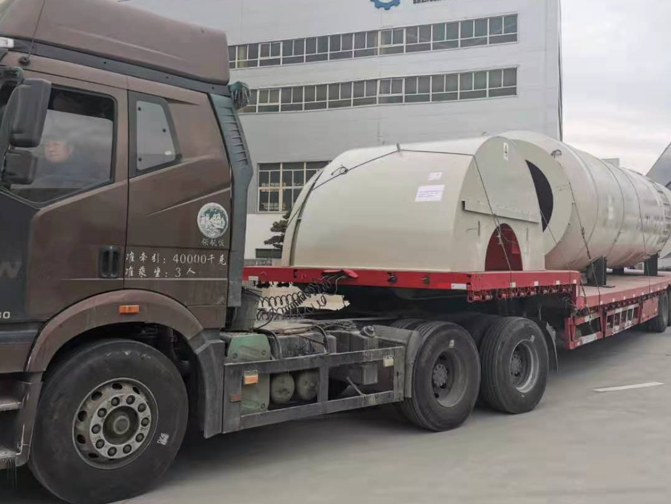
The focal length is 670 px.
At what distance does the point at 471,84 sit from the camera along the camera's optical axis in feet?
126

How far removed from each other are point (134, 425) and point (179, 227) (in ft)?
4.40

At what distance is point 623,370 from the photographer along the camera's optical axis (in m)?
10.3

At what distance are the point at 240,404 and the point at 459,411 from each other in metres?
2.64

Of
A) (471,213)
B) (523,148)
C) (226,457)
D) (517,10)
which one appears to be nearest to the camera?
(226,457)

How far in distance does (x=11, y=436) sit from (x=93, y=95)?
216 cm

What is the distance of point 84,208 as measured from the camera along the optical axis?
4171 mm

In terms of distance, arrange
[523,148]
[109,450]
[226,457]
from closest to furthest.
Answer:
[109,450] → [226,457] → [523,148]

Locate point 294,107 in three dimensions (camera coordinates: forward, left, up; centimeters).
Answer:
(4231, 266, 928)

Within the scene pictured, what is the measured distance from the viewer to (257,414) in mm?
5075

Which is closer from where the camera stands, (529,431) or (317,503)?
(317,503)

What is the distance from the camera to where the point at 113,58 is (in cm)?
445

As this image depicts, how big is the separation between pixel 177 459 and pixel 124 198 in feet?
7.61

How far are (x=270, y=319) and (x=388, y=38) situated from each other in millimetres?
36559

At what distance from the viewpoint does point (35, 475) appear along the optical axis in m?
4.04

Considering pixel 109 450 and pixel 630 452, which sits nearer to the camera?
pixel 109 450

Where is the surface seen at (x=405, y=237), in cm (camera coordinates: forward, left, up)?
(701, -74, 16)

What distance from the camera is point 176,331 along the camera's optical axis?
472cm

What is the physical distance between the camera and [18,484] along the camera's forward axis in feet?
15.6

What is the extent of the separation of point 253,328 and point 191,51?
2.21 meters

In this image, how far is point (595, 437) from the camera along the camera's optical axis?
629 cm

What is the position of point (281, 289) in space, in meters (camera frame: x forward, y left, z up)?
(7.47, 0.60, -0.42)

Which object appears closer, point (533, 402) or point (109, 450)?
point (109, 450)
